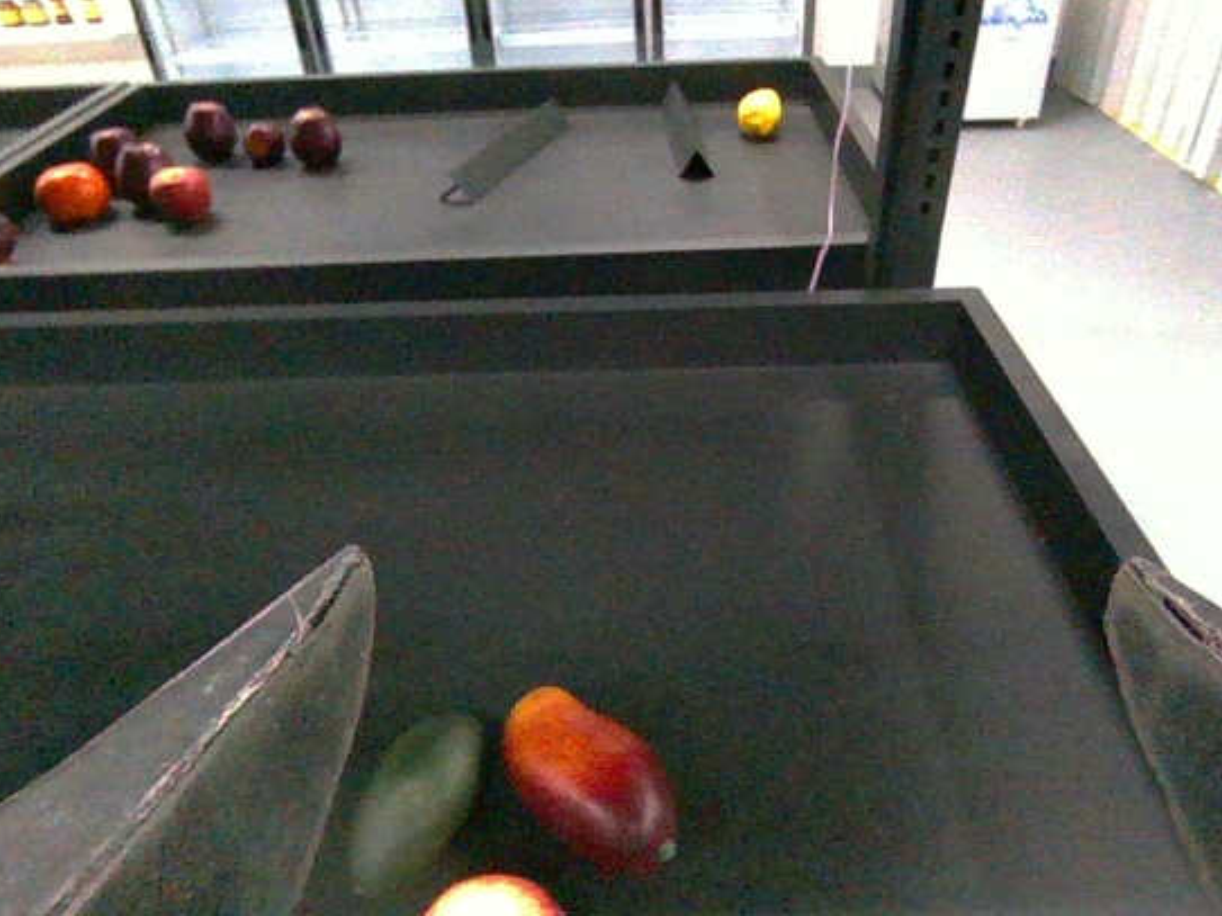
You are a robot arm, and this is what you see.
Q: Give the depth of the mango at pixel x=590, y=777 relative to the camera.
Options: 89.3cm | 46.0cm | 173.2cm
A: 46.0cm
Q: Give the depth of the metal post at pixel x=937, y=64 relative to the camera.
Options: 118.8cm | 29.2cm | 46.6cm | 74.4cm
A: 74.4cm
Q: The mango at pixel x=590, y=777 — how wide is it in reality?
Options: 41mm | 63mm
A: 63mm
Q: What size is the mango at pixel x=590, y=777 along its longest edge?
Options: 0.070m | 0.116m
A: 0.116m
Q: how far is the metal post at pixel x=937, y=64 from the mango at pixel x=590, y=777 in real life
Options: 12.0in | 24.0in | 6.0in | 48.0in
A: 24.0in
